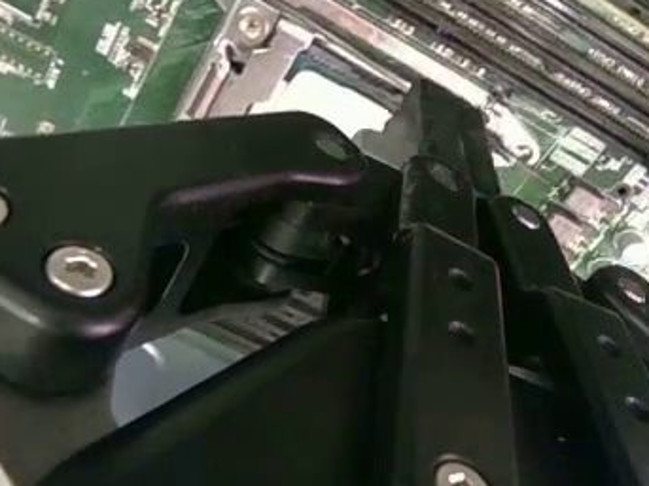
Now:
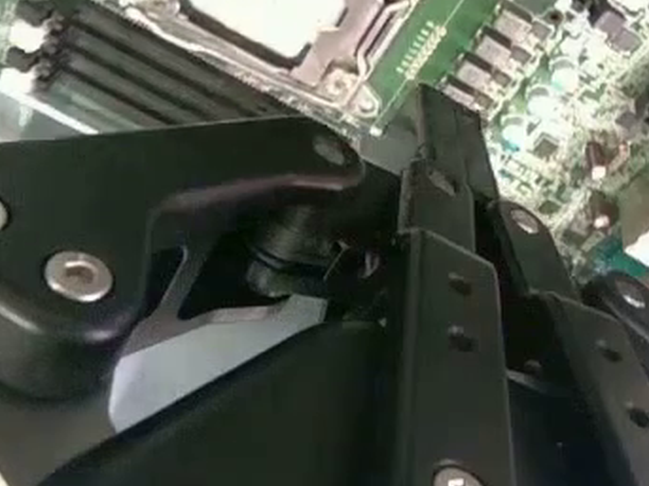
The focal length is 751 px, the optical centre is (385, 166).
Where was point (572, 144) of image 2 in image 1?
hidden
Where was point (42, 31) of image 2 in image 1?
hidden
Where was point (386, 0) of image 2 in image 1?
hidden
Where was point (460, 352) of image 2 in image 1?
on the gripper
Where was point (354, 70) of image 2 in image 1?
hidden
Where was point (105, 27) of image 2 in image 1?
hidden
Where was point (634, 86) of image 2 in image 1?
out of view
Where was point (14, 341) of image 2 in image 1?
on the gripper
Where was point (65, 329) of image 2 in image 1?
on the gripper
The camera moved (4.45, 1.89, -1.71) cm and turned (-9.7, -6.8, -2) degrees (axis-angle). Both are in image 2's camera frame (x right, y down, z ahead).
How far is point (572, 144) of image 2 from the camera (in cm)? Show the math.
In image 1: hidden, so can't triangulate
Depth: about 25.5 cm
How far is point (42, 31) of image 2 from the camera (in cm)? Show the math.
In image 1: hidden, so can't triangulate
Depth: about 24.2 cm
